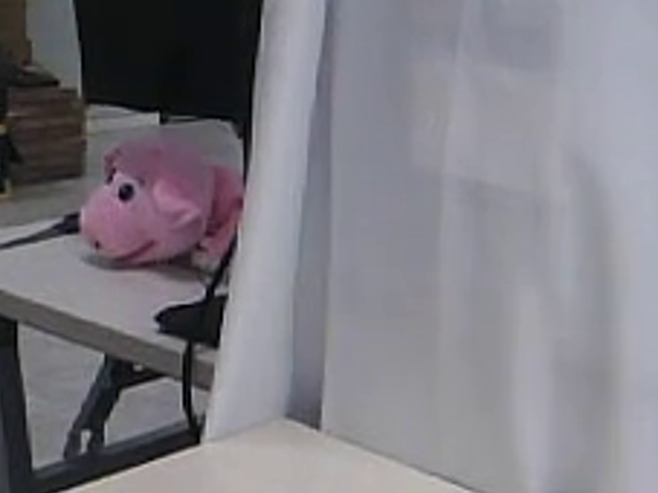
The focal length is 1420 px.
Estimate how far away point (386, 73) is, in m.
0.889
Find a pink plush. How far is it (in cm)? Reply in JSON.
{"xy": [169, 207], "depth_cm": 126.4}
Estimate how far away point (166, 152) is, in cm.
128.9
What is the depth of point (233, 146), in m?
1.307
